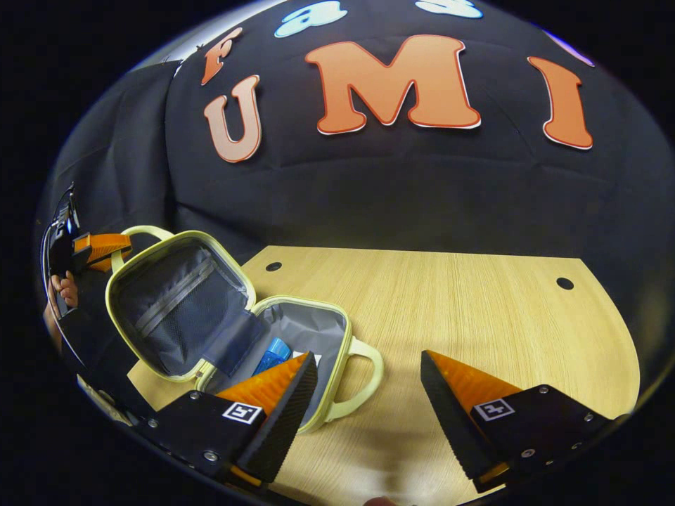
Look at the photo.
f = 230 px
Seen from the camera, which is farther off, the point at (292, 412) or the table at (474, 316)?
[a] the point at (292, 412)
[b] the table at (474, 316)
b
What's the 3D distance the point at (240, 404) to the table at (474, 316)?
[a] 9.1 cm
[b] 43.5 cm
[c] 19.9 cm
b
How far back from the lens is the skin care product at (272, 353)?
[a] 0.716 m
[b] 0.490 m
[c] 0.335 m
c
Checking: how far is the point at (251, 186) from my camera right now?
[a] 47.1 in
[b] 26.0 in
b
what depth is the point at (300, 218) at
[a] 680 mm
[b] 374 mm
a
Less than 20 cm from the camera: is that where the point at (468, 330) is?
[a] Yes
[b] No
b
